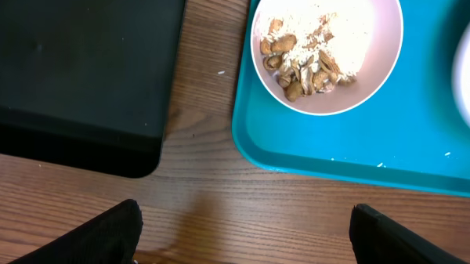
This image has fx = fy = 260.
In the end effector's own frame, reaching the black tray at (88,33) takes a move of 14.4 centimetres to the left, 4.5 centimetres up and 17.1 centimetres forward.
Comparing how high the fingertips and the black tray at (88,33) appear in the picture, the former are lower.
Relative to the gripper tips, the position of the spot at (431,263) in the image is lower.
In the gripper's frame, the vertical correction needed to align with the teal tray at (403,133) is 5.8 centimetres down.
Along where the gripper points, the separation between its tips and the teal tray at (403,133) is 17.1 centimetres.
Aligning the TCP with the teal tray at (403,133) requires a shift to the right.
